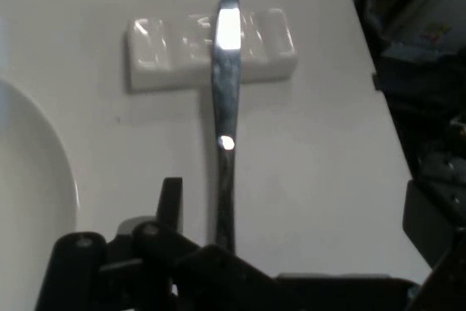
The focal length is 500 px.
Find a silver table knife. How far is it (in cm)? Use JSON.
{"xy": [227, 43], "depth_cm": 32.0}
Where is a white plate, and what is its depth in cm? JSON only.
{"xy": [4, 193], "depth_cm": 28.3}
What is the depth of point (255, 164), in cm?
31.6
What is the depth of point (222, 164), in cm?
30.8
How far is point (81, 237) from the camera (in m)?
0.122
